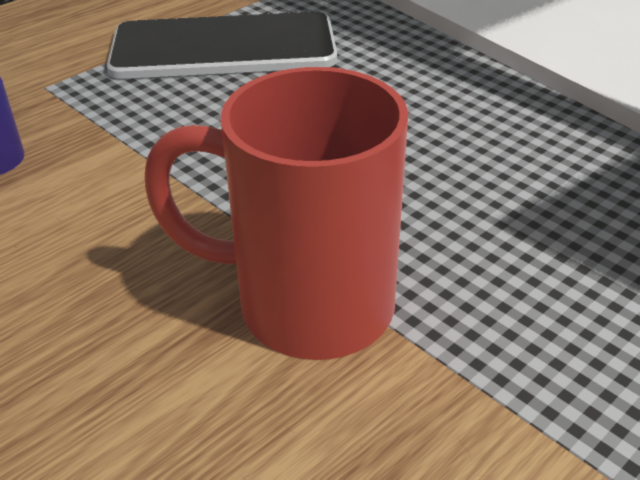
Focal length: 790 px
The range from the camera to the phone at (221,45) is 19.9 in.
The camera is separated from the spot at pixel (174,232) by 12.8 in.
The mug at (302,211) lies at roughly 10.5 in from the camera.
